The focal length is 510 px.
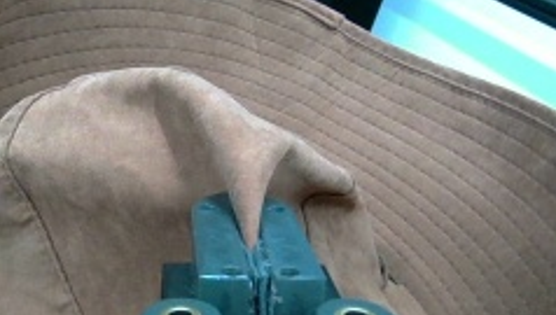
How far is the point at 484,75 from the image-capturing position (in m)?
1.453

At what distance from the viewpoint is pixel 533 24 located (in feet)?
4.359

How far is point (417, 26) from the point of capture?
60.20 inches

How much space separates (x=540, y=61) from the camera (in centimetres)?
134.9

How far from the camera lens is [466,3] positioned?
1.413 m

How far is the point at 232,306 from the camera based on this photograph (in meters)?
0.081

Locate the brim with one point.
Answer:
[470, 169]

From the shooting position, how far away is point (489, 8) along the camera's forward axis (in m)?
1.381

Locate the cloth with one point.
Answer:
(251,229)
